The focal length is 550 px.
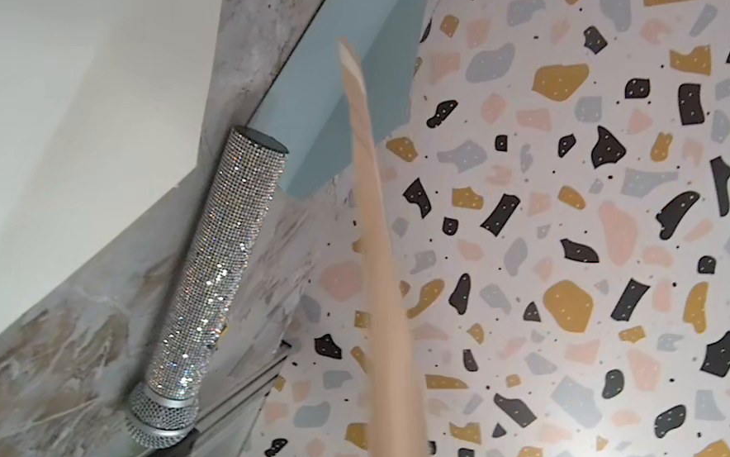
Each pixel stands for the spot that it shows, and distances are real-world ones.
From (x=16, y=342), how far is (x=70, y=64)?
5.44 inches

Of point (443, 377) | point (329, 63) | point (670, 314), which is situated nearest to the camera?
point (329, 63)

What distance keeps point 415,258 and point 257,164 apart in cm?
38.3

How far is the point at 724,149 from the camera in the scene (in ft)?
1.949

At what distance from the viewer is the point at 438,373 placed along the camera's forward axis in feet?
2.369

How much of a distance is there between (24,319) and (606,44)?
0.595 meters

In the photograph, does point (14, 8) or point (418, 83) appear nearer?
point (14, 8)

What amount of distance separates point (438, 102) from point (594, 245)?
246 millimetres

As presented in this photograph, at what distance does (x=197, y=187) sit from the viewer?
36.4 cm

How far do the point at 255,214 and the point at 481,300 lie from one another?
40.1 centimetres

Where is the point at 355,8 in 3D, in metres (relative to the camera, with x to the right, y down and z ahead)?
(-0.005, -0.155, 0.437)

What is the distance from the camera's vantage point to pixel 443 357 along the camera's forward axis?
0.718 meters

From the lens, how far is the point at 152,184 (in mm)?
323

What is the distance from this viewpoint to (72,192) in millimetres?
273

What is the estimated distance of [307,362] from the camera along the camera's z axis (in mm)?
766

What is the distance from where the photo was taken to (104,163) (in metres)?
0.283

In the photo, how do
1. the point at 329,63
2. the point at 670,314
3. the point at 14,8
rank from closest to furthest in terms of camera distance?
the point at 14,8, the point at 329,63, the point at 670,314

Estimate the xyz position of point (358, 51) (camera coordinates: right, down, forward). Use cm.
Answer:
(-0.3, -13.7, 48.1)

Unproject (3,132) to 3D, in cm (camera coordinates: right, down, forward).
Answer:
(-13.7, -3.3, 22.7)

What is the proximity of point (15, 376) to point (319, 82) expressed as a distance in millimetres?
269

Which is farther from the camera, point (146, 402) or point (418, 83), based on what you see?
point (418, 83)

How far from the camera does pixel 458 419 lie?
723 millimetres

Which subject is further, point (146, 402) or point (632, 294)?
point (632, 294)
